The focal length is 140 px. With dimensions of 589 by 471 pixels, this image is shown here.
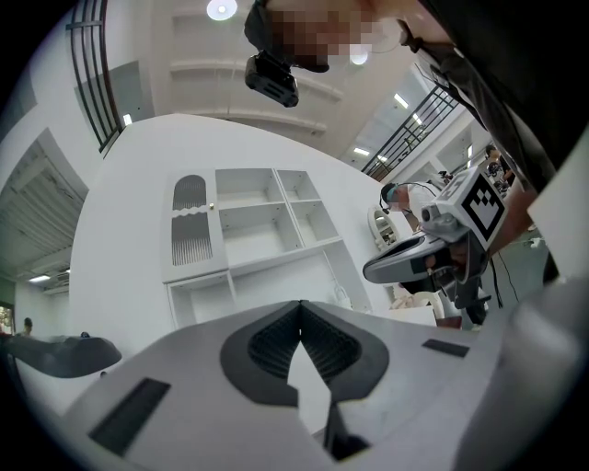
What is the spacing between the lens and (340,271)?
963mm

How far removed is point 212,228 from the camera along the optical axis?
1.986 feet

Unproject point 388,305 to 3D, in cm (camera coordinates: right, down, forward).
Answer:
(81.6, 64.1, 101.9)

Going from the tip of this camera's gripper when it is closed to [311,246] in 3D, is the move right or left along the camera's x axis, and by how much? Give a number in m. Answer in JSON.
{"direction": "right", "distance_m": 0.076}

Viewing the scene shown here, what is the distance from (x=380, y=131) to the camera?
403.0cm

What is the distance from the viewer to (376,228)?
4.694 feet

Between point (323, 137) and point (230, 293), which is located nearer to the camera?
point (230, 293)

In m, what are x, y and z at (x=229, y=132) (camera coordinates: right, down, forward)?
(-0.816, -1.241, 1.368)

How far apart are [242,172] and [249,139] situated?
35.57 inches

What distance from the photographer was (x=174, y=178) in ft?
2.051

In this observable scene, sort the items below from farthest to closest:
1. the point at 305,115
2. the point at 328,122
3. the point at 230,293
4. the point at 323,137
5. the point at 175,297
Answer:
the point at 323,137
the point at 328,122
the point at 305,115
the point at 230,293
the point at 175,297

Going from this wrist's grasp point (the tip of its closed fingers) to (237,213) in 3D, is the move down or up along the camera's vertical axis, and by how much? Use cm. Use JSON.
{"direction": "up", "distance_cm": 17.0}

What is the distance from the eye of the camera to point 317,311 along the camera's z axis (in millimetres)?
90

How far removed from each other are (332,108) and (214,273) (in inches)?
233.88

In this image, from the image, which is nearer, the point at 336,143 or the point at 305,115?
the point at 305,115

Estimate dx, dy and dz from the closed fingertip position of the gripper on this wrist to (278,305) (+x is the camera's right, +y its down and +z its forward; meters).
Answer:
(-0.022, 0.002, -0.011)

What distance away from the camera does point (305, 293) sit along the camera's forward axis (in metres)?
0.905

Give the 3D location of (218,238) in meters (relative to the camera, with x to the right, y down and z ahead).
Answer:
(-0.365, 0.023, 0.599)

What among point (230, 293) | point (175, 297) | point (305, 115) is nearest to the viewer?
point (175, 297)

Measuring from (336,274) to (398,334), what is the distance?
1035 mm

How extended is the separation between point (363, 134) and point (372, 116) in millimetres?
903

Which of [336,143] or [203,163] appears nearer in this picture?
[203,163]

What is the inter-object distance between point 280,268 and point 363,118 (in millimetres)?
5270

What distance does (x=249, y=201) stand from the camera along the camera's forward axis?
3.424 feet

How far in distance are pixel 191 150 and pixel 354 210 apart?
184.2cm

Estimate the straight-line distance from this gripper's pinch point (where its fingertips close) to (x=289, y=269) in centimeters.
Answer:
85.2

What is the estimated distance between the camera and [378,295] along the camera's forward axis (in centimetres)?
102.6
